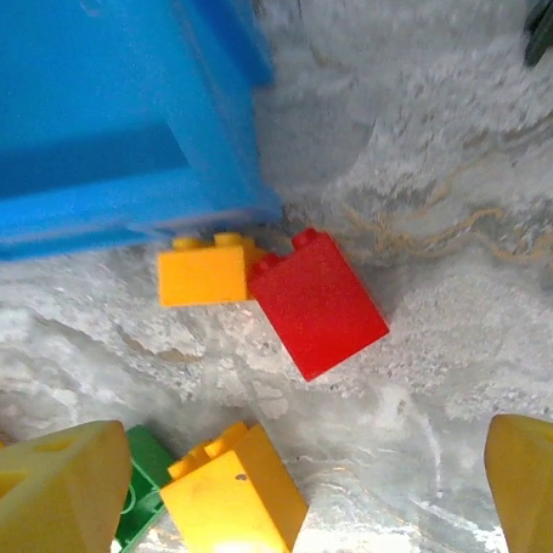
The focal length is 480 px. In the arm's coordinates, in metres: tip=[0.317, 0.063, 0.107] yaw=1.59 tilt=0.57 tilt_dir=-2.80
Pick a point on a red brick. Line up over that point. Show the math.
Red brick: pixel (316, 302)
Going straight down, the gripper lands at: (355, 376)
Error right in the image ≈ -0.009 m
Error up in the image ≈ 0.029 m
Image right, in the arm's axes = (cos(yaw), sin(yaw)) = (cos(1.59), sin(1.59)) = (-0.019, 1.000)
Image up, in the arm's axes = (-sin(yaw), cos(yaw)) = (-1.000, -0.019)
Move = error right * image right + error up * image up = -0.009 * (-0.019, 1.000) + 0.029 * (-1.000, -0.019) = (-0.029, -0.010) m
Goal = tip + move = (0.317, 0.063) + (-0.029, -0.010) = (0.288, 0.053) m
Length of the move = sqrt((-0.029)^2 + (-0.010)^2) = 0.031 m
Already lined up (within 0.02 m)? 0.031 >= 0.02, so no
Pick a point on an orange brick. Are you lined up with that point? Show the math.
Orange brick: pixel (206, 272)
Going straight down, the gripper lands at: (355, 376)
Error right in the image ≈ -0.046 m
Error up in the image ≈ 0.039 m
Image right, in the arm's axes = (cos(yaw), sin(yaw)) = (cos(1.59), sin(1.59)) = (-0.019, 1.000)
Image up, in the arm's axes = (-sin(yaw), cos(yaw)) = (-1.000, -0.019)
Move = error right * image right + error up * image up = -0.046 * (-0.019, 1.000) + 0.039 * (-1.000, -0.019) = (-0.038, -0.047) m
Goal = tip + move = (0.317, 0.063) + (-0.038, -0.047) = (0.279, 0.016) m
Length of the move = sqrt((-0.038)^2 + (-0.047)^2) = 0.060 m
Lined up (within 0.02 m)? 0.060 >= 0.02, so no
